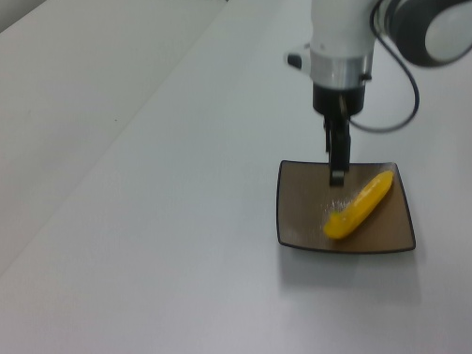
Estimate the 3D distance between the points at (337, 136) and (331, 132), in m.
0.022
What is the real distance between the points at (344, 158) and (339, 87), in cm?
10.3
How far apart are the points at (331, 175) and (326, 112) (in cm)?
10.3
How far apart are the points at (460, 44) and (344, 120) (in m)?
0.201
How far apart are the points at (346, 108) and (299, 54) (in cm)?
10.2
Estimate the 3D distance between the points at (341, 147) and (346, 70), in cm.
11.2
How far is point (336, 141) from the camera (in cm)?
80.8
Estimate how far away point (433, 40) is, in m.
0.669
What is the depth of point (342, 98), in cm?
80.8
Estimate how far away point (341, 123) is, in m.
0.826
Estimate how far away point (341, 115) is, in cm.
81.9
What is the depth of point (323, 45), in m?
0.769
